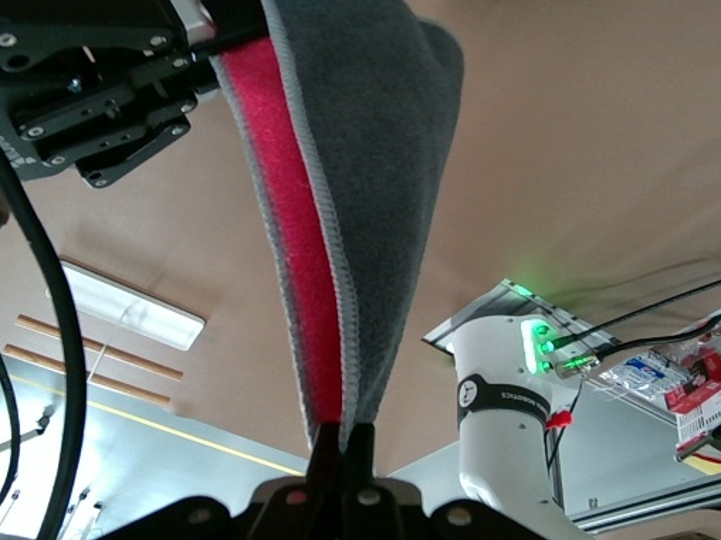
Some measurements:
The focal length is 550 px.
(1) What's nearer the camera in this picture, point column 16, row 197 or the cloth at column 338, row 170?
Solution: the cloth at column 338, row 170
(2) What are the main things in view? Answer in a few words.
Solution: Cloth, gripper, robot arm, cables, ceiling light
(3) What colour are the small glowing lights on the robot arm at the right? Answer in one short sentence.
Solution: The glowing lights are green.
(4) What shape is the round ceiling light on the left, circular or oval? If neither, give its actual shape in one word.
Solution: Rectangular
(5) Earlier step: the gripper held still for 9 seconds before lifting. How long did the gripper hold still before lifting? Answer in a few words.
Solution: 9 seconds
